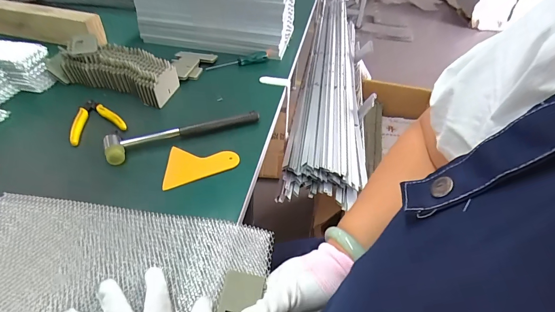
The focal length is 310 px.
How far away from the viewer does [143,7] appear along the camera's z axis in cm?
69.6

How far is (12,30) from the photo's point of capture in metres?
0.710

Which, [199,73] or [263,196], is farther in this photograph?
[263,196]

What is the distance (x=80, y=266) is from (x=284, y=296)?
215 mm

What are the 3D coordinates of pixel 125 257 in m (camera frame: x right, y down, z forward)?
(-0.166, 0.110, 0.339)

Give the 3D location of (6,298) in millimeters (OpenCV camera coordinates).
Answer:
(-257, 136, 295)

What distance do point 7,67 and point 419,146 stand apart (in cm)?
66.8

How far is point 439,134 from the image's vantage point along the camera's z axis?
27.9cm

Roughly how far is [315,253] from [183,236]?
5.95 inches

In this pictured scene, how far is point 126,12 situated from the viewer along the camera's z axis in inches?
36.37

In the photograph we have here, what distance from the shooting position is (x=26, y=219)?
1.179 feet

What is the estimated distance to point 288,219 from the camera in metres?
1.234

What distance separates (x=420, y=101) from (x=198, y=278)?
3.365 feet

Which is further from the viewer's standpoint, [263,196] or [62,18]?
[263,196]

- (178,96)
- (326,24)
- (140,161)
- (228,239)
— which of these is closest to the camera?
(228,239)

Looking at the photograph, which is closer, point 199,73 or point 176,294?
point 176,294

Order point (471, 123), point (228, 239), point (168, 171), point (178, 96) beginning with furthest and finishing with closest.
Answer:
point (178, 96), point (168, 171), point (228, 239), point (471, 123)

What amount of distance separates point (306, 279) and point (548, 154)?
221mm

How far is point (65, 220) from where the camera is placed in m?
0.361

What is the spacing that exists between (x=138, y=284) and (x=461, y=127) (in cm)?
33.3

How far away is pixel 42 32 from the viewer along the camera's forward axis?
2.305 ft

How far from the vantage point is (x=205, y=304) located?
289 mm

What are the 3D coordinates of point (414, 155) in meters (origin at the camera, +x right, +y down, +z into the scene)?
(0.161, -0.001, 0.365)
